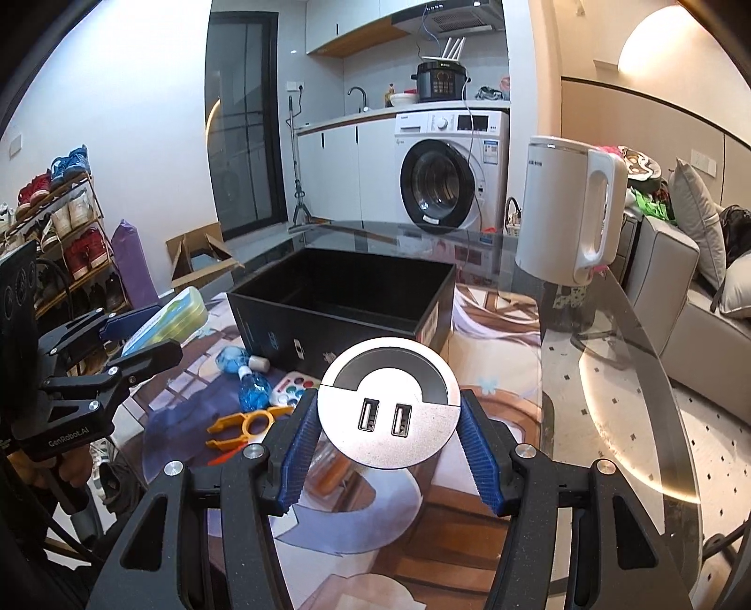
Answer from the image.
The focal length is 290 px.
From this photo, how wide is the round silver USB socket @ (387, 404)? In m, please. I'd estimate 0.057 m.
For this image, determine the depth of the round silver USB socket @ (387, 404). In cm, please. It's about 10.9 cm away.
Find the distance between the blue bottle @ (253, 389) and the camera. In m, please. Somewhere near 0.210 m.
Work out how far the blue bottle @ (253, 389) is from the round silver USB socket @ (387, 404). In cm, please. They're about 14.9 cm apart.
